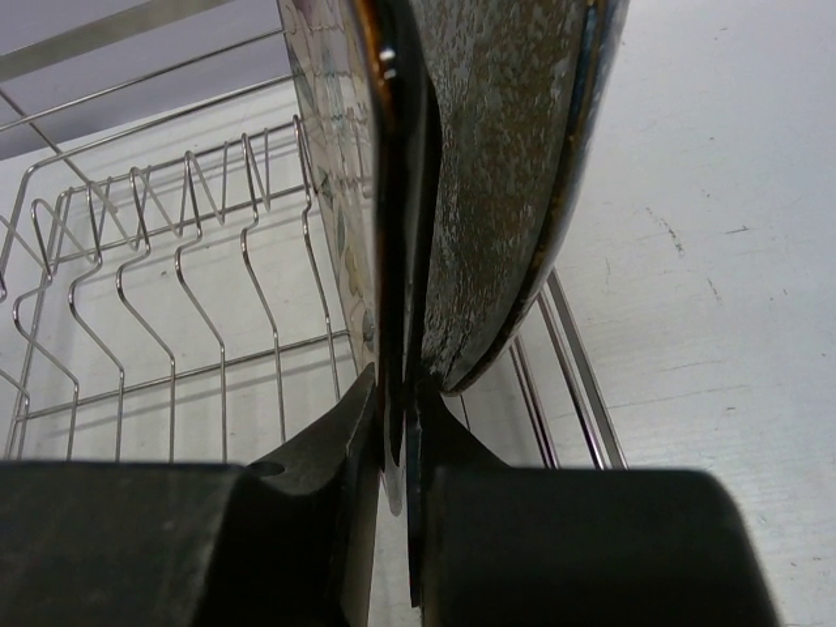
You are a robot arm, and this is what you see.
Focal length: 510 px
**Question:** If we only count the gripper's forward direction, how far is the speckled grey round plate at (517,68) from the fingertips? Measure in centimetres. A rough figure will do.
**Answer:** That'd be 4 cm.

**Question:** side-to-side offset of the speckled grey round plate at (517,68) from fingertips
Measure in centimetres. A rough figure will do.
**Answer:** Roughly 3 cm right for the speckled grey round plate at (517,68).

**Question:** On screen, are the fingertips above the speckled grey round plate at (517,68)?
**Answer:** No.

